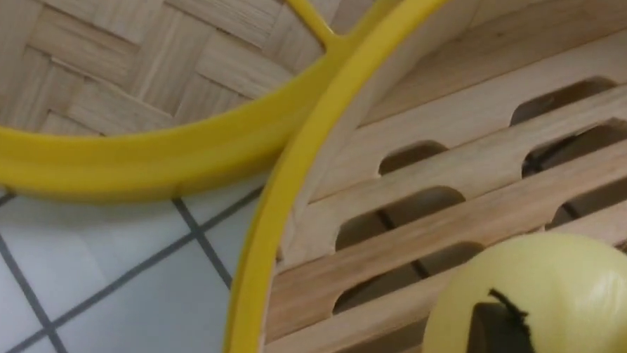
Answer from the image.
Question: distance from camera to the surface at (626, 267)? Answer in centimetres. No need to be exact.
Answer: 12 centimetres

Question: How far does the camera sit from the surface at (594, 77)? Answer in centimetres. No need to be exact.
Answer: 16 centimetres

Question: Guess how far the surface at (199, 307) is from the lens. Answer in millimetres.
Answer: 176 millimetres

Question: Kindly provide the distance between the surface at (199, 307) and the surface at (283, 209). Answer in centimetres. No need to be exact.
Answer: 7 centimetres

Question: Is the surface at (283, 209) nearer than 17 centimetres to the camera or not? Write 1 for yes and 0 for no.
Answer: 1

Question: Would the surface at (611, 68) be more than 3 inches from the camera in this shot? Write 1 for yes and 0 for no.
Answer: 1

